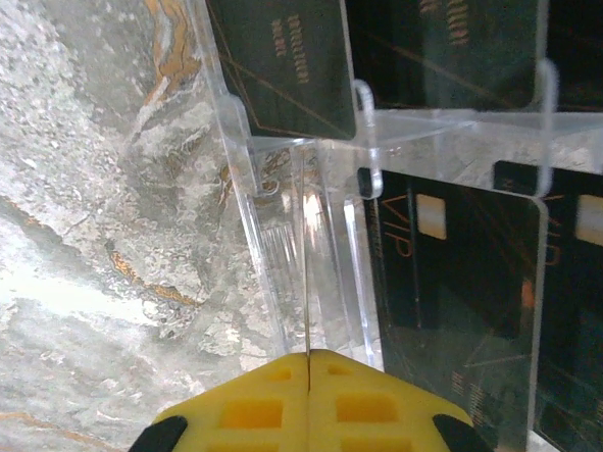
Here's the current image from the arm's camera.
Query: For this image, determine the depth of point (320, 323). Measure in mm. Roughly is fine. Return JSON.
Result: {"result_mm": 163}
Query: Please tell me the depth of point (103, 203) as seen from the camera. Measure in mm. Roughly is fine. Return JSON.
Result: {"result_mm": 129}
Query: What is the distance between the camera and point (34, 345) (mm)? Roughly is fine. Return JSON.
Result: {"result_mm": 140}
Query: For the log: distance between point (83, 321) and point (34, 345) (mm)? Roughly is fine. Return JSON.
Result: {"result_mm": 19}
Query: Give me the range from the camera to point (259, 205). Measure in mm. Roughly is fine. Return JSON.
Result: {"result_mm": 141}
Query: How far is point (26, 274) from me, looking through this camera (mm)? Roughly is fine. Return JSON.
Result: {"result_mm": 131}
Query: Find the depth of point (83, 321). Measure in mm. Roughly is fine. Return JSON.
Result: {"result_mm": 141}
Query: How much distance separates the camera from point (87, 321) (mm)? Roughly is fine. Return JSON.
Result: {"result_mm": 142}
